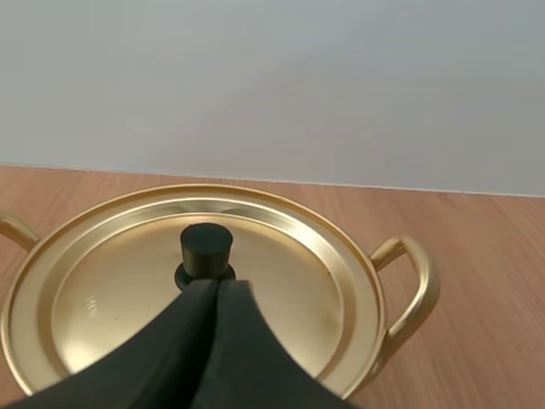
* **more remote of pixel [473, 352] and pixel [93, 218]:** Pixel [473, 352].
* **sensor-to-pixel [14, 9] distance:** 358 millimetres.
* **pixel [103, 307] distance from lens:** 216 millimetres.
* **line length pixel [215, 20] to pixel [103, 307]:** 240 millimetres.
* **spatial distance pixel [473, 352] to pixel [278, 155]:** 224 millimetres.
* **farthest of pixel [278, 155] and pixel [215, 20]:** Pixel [278, 155].
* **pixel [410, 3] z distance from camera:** 360 millimetres.
